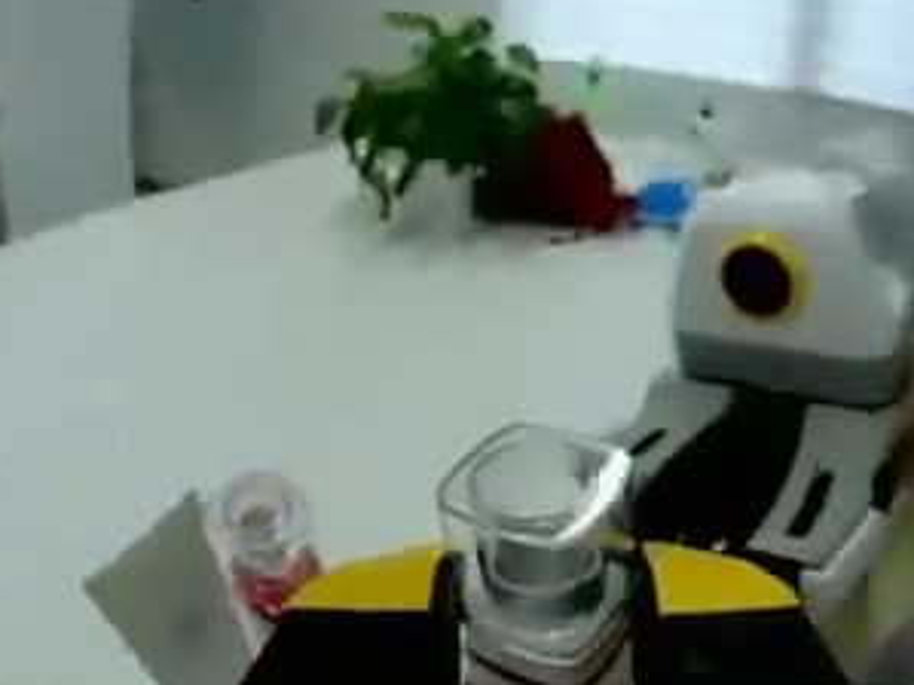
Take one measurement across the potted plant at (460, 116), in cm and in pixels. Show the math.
True size ≈ 45.4 cm
Edges: (316, 108), (584, 124)
Size in pixels = √((584 - 316)² + (124 - 108)²) = 268 px
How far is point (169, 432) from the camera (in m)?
0.498
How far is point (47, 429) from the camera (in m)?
0.462
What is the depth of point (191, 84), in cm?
316.7
